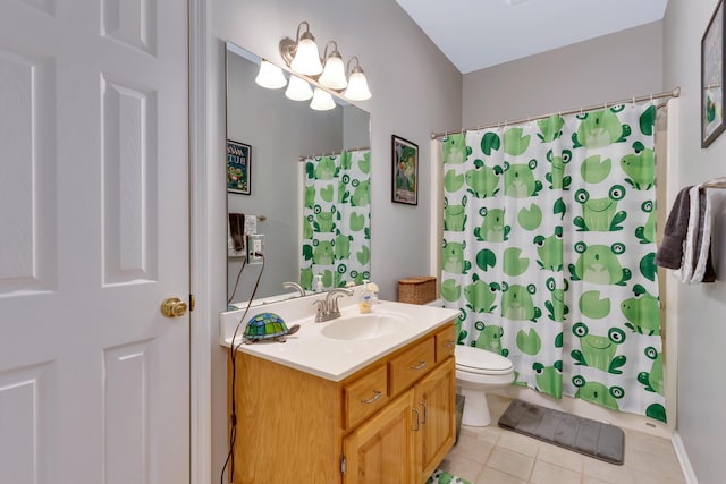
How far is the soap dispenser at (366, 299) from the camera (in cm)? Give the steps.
Edge pixels: (367, 281), (365, 313)
True size ≈ 16.5 cm
Size in pixels = √((367 − 365)² + (313 − 281)²) = 32 px
Focal length ≈ 340 px
Depth = focal length × true size ÷ size in pixels = 340 × 16.5 ÷ 32 = 175.3 cm
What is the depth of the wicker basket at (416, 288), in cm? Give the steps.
Edge pixels: (397, 290), (436, 290)
True size ≈ 26.0 cm
Size in pixels = 436 − 397 = 39 px
Depth = focal length × true size ÷ size in pixels = 340 × 26.0 ÷ 39 = 226.7 cm
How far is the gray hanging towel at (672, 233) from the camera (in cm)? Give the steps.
Edge pixels: (683, 187), (669, 269)
True size ≈ 33.8 cm
Size in pixels = √((683 − 669)² + (269 − 187)²) = 83 px
Depth = focal length × true size ÷ size in pixels = 340 × 33.8 ÷ 83 = 138.5 cm
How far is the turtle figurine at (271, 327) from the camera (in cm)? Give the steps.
Edge pixels: (244, 328), (300, 326)
True size ≈ 20.5 cm
Size in pixels = √((300 − 244)² + (328 − 326)²) = 56 px
Depth = focal length × true size ÷ size in pixels = 340 × 20.5 ÷ 56 = 124.5 cm
